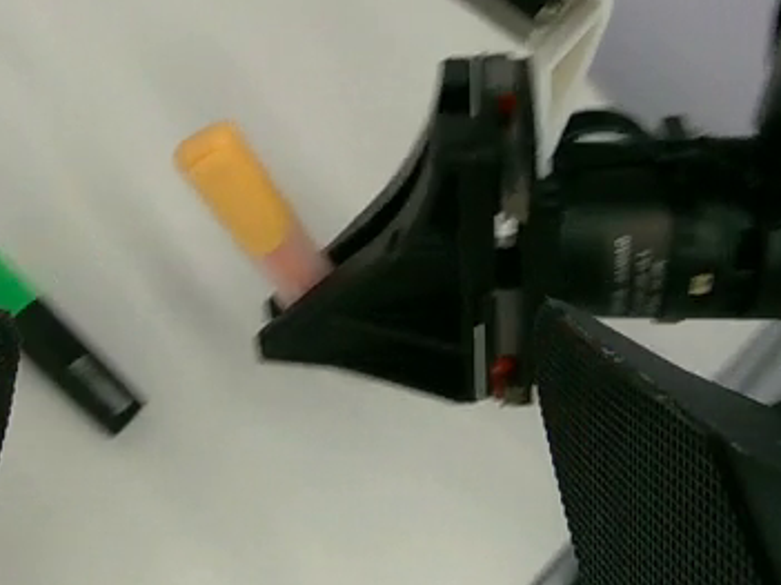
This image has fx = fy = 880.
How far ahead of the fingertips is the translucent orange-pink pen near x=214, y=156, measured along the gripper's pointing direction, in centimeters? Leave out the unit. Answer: 11.3
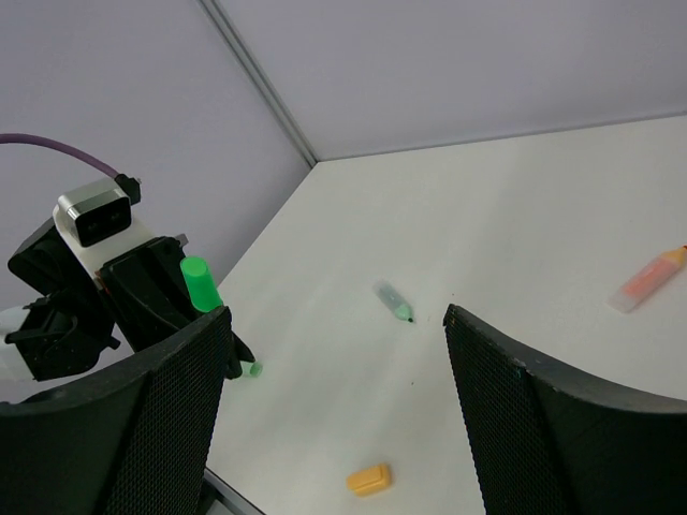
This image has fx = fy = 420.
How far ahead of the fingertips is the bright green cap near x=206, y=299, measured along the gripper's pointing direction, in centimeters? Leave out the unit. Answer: 7.7
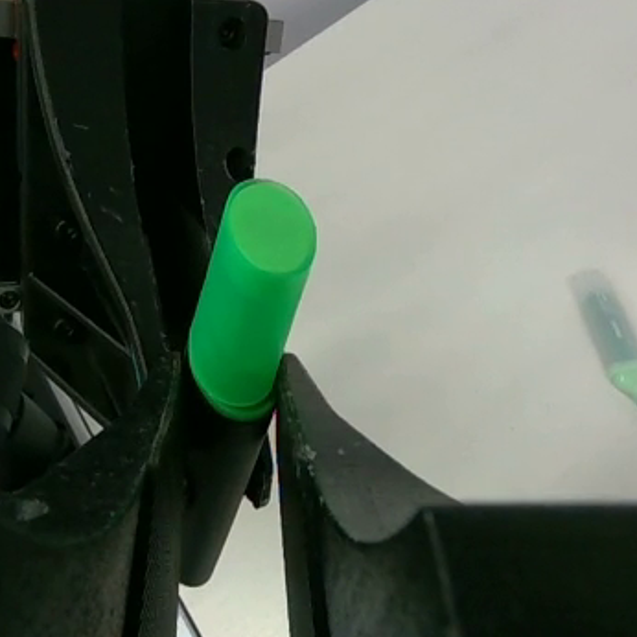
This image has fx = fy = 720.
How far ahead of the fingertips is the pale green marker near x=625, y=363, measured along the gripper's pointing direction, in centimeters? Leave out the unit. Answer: 15.8
